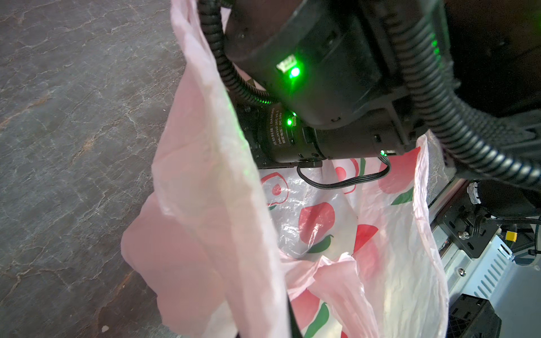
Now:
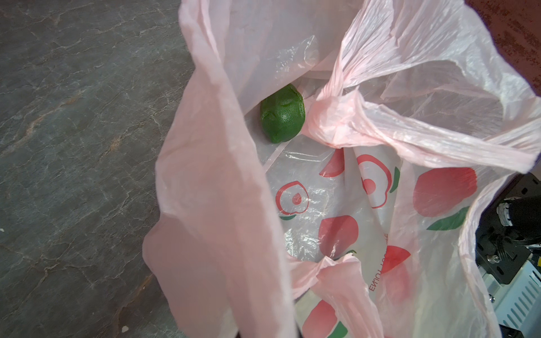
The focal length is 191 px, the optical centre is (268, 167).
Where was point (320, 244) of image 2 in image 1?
[300, 232]
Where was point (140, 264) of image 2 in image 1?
[119, 263]
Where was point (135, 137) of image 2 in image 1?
[110, 136]
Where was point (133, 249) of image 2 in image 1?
[111, 249]
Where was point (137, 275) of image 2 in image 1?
[116, 274]
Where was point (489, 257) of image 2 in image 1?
[460, 234]
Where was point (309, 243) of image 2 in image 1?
[290, 232]
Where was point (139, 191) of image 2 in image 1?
[115, 190]
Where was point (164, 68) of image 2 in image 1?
[139, 65]
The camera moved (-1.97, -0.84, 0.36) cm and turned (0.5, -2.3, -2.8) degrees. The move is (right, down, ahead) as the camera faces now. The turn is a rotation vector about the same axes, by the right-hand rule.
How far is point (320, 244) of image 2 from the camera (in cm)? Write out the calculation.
Same point in image 1: (300, 232)
Lens distortion: small
Without the rotation = (300, 232) rotated by (-0.5, 2.3, 2.8) degrees = (305, 236)
Shift in x = 305 - 320 = -15 px
Pixels from centre = 305 - 268 = 37 px
Depth = (focal length × move right - pixels from centre × move ahead) / shift = (191 × (-1.97) - 37 × 0.36) / (-15) = (-376.27 - 13.32) / (-15) = -389.59 / (-15) = 26.0 cm
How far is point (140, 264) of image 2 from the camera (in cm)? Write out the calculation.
Same point in image 1: (119, 263)
Lens distortion: small, but non-square pixels can throw off triangulation
Estimated depth ≈ 22.8 cm
